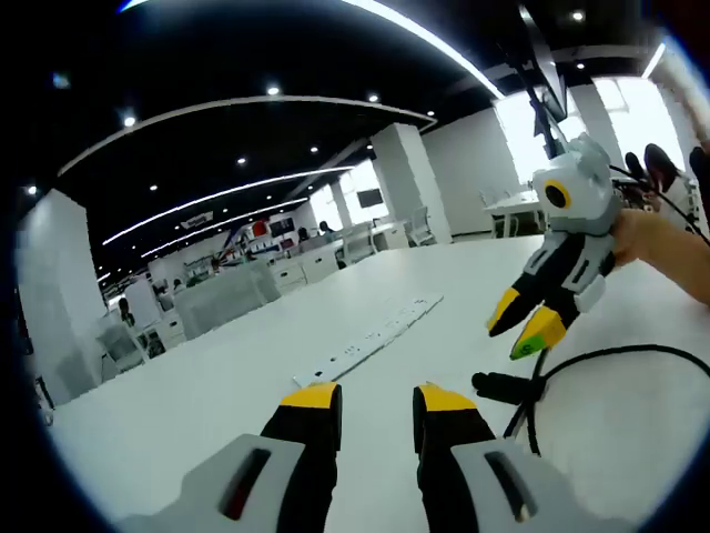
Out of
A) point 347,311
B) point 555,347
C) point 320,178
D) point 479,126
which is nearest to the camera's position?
point 555,347

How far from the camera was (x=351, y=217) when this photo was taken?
19.378 ft

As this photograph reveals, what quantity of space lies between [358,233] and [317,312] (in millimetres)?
2189

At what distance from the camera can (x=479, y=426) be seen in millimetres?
64

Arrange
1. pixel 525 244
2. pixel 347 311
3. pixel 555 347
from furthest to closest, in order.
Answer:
pixel 525 244 > pixel 347 311 > pixel 555 347

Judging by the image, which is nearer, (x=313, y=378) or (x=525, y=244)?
(x=313, y=378)

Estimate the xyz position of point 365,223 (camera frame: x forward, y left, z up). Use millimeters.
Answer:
(2704, 97, 577)

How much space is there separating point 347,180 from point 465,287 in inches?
236.97

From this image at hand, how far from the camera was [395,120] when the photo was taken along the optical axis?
4030mm

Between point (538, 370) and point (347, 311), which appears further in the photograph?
point (347, 311)

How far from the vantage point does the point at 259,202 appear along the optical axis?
5.28 m

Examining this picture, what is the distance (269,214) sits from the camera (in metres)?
5.42

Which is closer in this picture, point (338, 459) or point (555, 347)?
point (338, 459)

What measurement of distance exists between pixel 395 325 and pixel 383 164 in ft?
15.07

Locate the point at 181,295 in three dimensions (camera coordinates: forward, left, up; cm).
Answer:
(69.4, 76.5, -9.1)

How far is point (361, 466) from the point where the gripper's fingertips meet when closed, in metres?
0.10

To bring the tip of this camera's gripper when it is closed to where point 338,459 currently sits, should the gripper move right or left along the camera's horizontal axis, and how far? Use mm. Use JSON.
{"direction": "left", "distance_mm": 27}

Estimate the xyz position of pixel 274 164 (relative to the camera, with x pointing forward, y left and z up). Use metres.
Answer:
(4.200, 2.072, 2.255)

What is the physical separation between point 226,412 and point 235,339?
0.32 metres

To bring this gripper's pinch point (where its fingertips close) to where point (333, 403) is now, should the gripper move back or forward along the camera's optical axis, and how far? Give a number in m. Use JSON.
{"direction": "back", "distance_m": 0.039}

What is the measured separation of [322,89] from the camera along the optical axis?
7.951 ft

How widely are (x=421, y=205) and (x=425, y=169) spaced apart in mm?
829

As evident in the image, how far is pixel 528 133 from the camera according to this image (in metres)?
3.18

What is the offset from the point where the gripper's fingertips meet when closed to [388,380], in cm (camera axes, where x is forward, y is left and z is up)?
(12.3, -2.0, -7.2)

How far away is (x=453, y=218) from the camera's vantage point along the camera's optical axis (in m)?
5.14

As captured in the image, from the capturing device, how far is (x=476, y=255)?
61.5 centimetres

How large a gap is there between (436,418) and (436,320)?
287 millimetres
